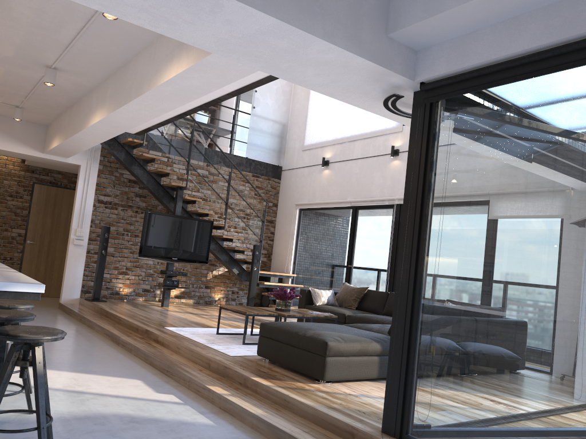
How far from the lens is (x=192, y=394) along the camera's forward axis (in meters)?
4.06

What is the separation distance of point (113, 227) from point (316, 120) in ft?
14.0

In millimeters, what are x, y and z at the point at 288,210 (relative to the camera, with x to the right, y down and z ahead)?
(-87, -337, 10267)

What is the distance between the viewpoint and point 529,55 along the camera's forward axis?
242 centimetres

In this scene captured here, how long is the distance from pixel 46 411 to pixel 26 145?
20.4ft

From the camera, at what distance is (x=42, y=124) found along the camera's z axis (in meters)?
7.96

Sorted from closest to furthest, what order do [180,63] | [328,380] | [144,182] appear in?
[180,63] < [328,380] < [144,182]

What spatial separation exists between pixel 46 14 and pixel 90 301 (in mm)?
5001

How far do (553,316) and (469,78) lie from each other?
50.7 inches

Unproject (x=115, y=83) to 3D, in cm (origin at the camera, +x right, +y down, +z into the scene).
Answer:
(-178, -145, 509)

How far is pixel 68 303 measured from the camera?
8.16 metres

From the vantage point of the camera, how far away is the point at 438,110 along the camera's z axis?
3.00 metres

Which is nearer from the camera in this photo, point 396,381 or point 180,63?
point 396,381

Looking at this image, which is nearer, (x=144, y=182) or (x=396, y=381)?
(x=396, y=381)

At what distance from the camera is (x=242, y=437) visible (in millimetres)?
3198

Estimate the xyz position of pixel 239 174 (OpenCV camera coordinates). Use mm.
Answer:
(-1061, -1057, 10061)

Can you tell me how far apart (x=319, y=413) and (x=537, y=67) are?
2.37m

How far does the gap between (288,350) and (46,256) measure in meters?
7.00

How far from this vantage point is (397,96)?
3.05 meters

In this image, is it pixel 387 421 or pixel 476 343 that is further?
pixel 387 421

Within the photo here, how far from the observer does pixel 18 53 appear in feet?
16.2

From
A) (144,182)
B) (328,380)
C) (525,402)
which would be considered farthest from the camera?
(144,182)

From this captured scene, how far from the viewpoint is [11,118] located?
304 inches
